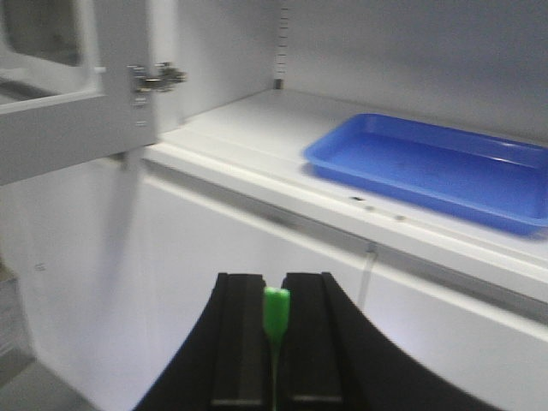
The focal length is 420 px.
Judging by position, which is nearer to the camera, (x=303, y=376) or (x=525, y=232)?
(x=303, y=376)

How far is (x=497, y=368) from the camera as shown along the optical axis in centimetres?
48.2

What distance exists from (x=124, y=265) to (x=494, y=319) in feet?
2.22

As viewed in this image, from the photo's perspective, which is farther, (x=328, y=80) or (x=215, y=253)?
(x=328, y=80)

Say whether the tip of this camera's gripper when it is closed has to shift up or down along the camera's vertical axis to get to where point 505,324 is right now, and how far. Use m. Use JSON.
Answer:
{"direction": "down", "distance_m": 0.113}

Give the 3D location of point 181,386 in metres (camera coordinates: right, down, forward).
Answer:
(-0.016, 0.033, 0.073)

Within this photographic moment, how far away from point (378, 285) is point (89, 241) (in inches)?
25.47

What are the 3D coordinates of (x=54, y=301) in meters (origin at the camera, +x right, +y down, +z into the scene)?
(-0.582, 0.294, 1.135)

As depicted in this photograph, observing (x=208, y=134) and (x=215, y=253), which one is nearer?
(x=215, y=253)

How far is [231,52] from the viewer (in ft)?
2.86

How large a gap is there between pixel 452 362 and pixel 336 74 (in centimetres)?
64.2

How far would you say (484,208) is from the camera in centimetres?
48.1

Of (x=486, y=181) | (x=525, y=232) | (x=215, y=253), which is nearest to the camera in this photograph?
(x=525, y=232)

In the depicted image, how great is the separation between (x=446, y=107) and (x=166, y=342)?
0.74 meters

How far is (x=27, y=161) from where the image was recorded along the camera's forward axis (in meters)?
0.56

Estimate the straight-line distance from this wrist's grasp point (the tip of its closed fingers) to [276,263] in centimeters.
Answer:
51.0

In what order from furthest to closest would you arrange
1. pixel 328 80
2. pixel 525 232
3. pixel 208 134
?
pixel 328 80, pixel 208 134, pixel 525 232

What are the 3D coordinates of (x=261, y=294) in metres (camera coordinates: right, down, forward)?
(-0.003, 0.025, 0.103)

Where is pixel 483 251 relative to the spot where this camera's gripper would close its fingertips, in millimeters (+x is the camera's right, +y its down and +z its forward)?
(230, 35, 346)

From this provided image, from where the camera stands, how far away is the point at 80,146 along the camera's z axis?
23.97 inches

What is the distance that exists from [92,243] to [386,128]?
0.65m

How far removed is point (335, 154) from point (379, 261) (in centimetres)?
20.3

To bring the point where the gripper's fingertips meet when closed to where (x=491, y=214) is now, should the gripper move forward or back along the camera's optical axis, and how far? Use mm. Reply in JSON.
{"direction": "forward", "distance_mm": 356}

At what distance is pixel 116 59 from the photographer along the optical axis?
2.000ft

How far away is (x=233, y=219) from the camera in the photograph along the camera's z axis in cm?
64.3

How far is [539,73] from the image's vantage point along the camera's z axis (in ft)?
2.42

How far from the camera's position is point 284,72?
3.325ft
